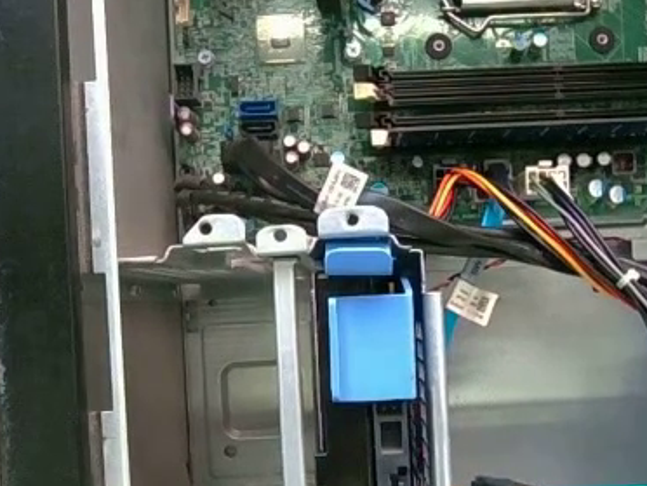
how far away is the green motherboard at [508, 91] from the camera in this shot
roughly 30.8 centimetres
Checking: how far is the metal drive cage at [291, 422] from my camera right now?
roughly 17.1 centimetres
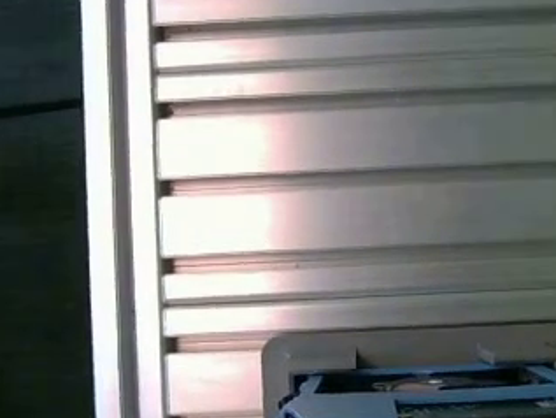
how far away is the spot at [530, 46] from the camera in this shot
roughly 34.9 centimetres
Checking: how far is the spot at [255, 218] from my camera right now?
roughly 35.7 centimetres
